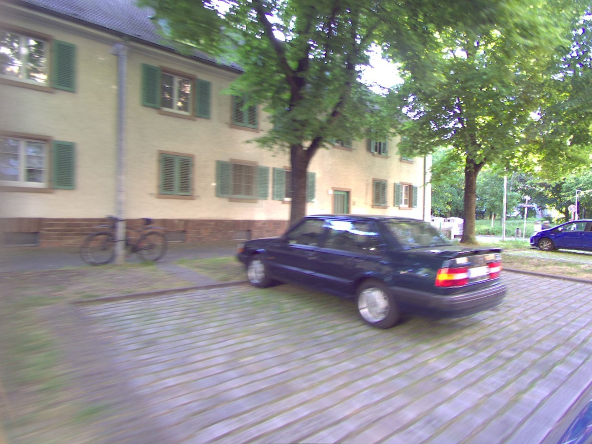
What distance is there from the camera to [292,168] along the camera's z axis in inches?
402

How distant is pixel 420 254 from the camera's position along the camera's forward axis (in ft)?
14.1

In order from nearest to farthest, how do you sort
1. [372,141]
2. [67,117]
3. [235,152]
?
[67,117] < [235,152] < [372,141]

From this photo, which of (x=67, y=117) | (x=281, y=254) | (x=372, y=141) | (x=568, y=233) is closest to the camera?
(x=281, y=254)

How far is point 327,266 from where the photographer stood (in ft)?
17.6

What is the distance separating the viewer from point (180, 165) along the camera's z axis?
13.2 m

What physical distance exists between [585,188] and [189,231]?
48.4 m

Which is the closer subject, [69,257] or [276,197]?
[69,257]

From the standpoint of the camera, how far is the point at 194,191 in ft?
44.4

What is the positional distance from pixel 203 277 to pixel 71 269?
2491 mm

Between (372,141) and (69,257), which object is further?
(372,141)

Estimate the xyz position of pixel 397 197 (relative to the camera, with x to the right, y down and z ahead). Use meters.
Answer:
(5.99, -1.38, 21.35)

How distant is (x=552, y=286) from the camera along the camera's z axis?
7765mm

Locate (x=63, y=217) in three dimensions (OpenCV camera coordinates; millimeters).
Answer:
(-6821, -119, 10997)

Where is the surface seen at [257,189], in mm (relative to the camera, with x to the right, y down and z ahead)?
(-1588, -1273, 15220)

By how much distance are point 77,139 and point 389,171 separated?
15.3m

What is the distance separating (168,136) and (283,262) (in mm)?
8588

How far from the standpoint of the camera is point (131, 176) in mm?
12154

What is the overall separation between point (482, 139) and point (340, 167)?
663cm

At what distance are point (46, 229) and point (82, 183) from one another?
5.19ft

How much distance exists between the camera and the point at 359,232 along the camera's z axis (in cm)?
516

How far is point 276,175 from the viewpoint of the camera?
1580cm

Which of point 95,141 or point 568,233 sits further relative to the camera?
point 568,233
